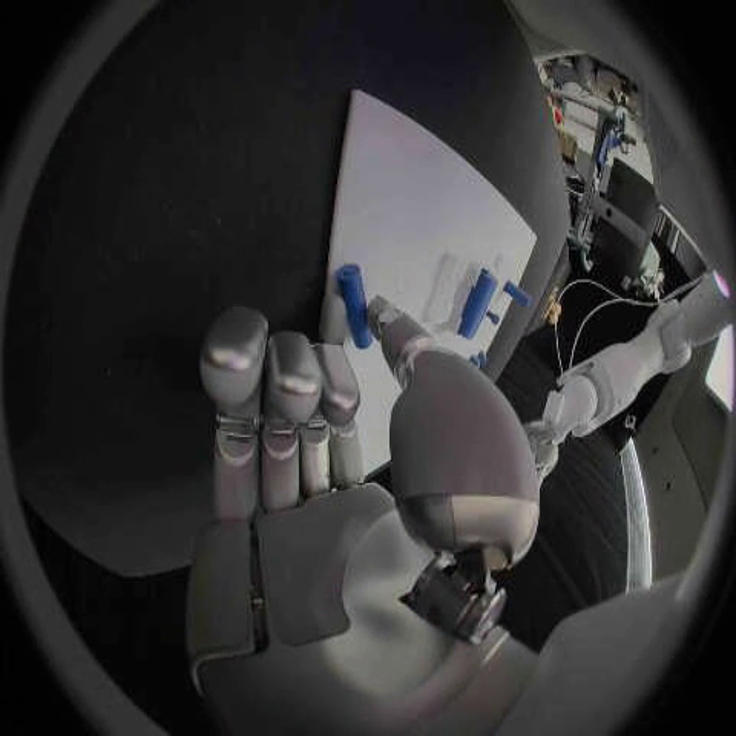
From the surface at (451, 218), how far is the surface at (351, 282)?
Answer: 10.2 cm
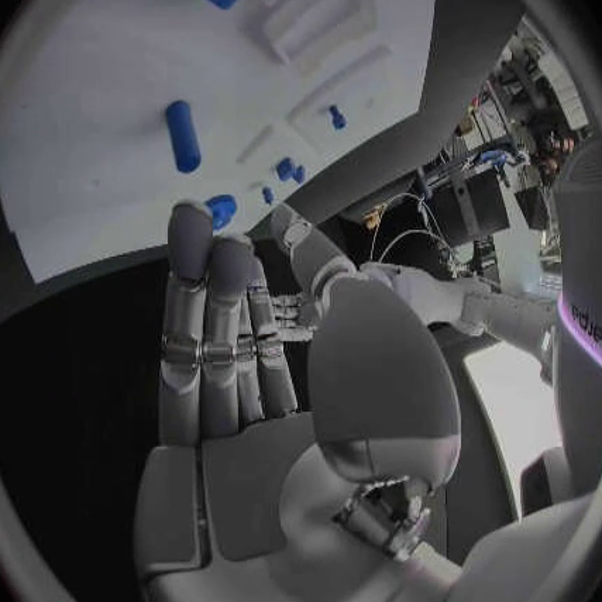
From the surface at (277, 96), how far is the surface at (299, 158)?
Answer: 11.6 cm
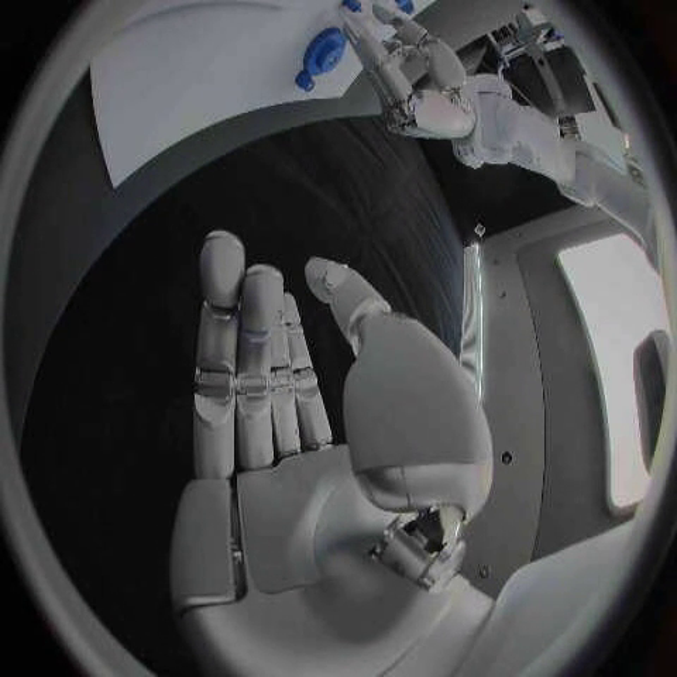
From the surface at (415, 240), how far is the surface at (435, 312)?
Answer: 50.0 cm
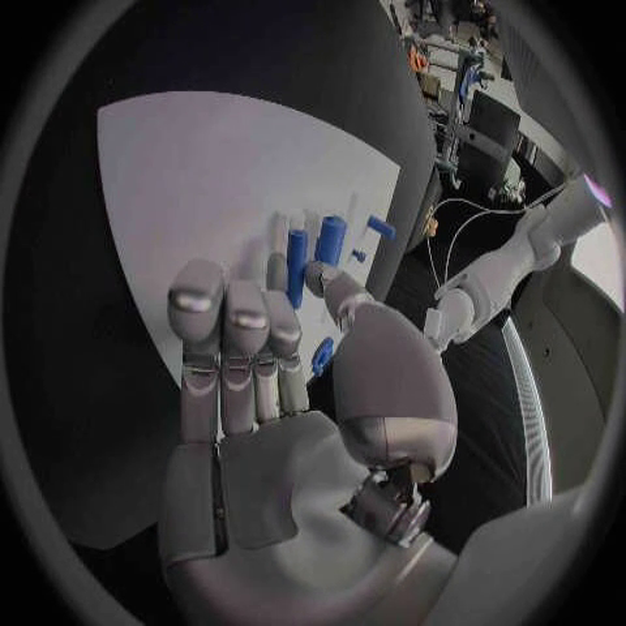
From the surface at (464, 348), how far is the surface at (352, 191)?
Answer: 194.6 cm
